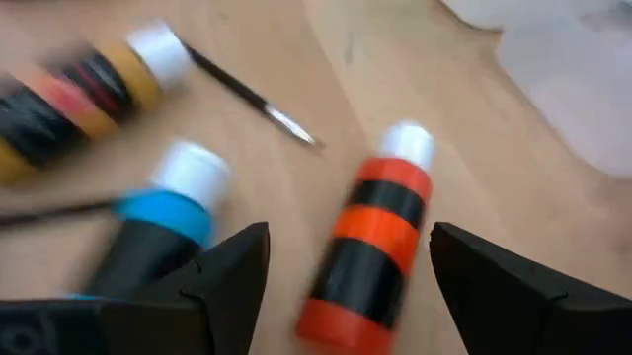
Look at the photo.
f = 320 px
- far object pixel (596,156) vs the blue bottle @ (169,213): pixel (596,156)
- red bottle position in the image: (370,246)
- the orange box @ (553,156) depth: orange box not found
